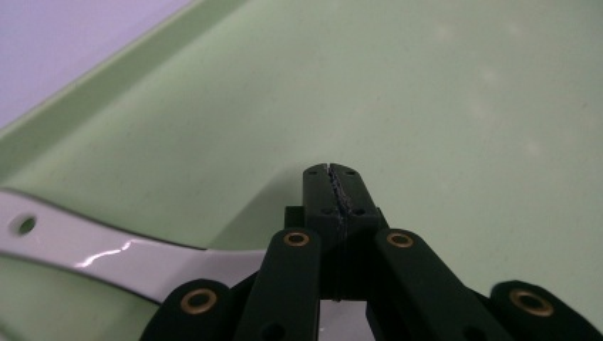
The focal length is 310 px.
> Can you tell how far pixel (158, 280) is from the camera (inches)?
3.2 in.
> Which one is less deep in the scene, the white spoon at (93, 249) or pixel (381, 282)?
Pixel (381, 282).
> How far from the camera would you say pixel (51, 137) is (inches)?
4.1 in.
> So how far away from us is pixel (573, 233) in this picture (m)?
0.132 m.
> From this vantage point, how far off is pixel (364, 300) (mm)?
78 mm.
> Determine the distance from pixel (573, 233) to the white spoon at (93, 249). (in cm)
18.7 cm.
